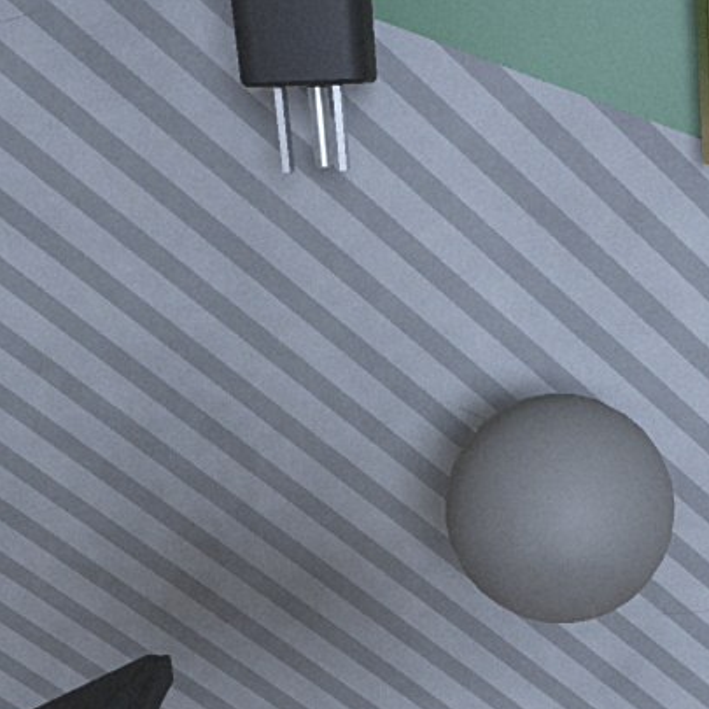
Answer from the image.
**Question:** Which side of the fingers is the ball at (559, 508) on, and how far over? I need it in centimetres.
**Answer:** right 1.9 centimetres

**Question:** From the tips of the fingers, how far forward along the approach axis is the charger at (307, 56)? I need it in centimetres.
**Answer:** 6.5 centimetres

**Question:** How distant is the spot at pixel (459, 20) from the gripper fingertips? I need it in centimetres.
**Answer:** 14.7 centimetres

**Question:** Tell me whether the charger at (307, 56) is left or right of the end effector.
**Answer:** left

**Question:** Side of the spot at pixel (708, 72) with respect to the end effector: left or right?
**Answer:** right

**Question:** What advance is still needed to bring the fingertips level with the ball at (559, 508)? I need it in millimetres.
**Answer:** 42 millimetres

